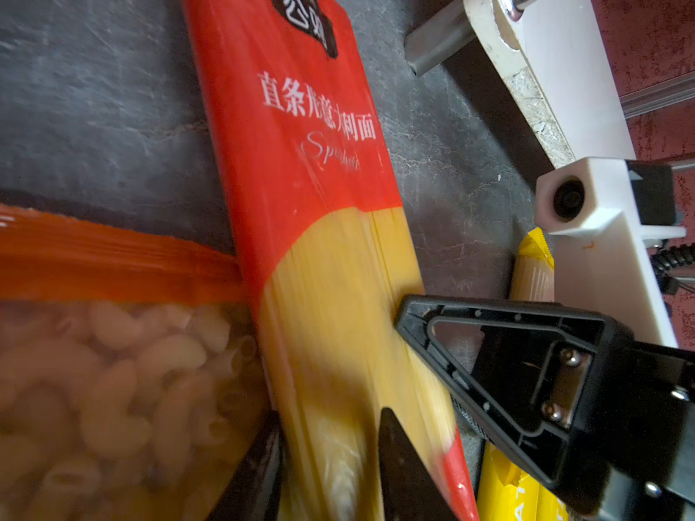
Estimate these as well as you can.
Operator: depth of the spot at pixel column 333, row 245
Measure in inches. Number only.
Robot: 3.9
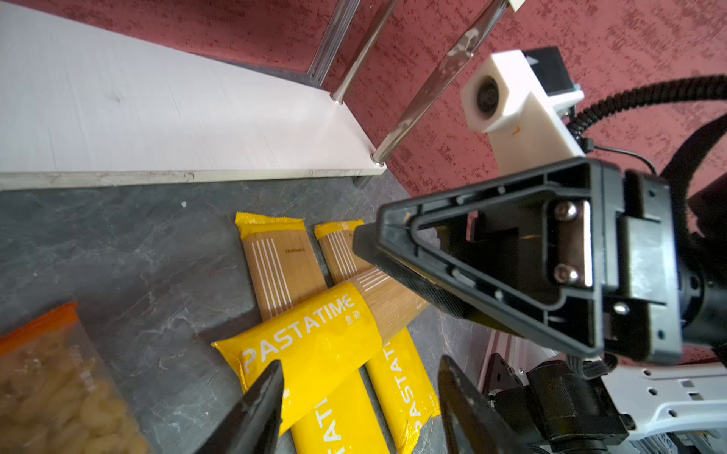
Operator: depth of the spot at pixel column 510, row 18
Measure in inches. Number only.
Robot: 18.8
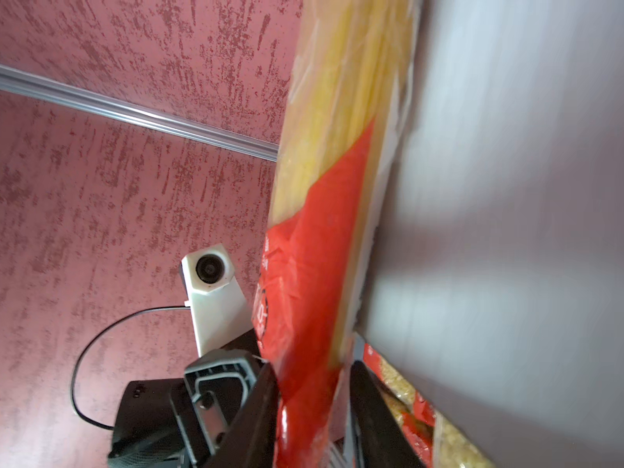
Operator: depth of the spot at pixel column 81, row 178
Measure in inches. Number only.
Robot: 22.6
